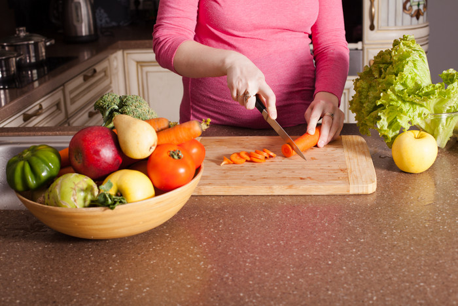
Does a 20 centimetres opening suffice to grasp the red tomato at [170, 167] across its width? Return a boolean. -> True
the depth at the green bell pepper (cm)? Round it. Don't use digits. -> One hundred thirteen centimetres.
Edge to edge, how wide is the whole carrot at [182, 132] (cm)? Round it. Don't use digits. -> Three centimetres.
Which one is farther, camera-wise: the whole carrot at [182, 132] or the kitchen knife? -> The kitchen knife.
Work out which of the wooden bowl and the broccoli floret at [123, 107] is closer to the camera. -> The wooden bowl.
